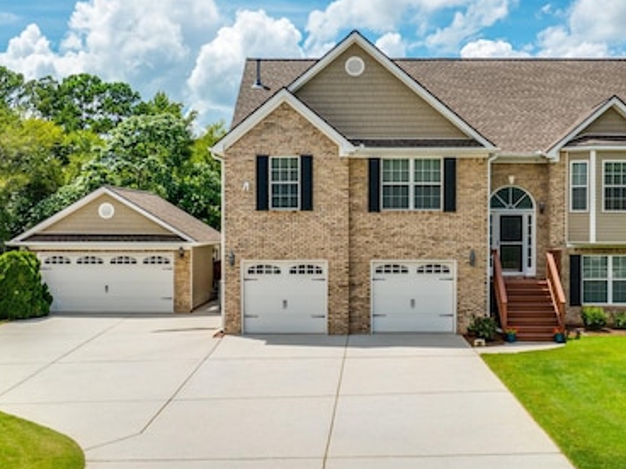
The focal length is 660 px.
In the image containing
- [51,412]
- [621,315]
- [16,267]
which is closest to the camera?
[51,412]

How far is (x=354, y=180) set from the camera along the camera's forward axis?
1899 centimetres

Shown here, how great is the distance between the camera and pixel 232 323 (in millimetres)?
19266

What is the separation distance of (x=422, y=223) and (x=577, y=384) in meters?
7.35

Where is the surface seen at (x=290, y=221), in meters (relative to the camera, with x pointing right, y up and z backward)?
(-0.61, 0.36, -18.97)

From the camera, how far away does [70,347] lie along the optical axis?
58.3 ft

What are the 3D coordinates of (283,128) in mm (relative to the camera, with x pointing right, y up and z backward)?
(-797, 2996, -18844)

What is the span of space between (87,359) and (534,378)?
10350 mm

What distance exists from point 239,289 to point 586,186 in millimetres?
10686

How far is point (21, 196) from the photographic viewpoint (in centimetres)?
3169

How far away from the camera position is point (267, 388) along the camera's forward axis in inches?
523

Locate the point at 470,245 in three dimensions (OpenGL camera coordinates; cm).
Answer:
(454, -32, -1861)

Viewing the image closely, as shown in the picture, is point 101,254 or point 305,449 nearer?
point 305,449

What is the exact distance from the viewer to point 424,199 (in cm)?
1888

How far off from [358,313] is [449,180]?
465cm

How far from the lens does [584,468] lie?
8292mm

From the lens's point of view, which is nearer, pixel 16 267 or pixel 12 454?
pixel 12 454

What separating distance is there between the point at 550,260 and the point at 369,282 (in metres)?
5.49

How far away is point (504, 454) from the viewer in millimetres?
9046

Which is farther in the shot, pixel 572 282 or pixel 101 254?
pixel 101 254

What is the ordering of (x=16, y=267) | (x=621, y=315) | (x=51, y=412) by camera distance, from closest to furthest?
(x=51, y=412)
(x=621, y=315)
(x=16, y=267)

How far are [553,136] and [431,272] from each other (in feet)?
20.1

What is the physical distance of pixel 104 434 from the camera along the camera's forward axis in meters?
10.7
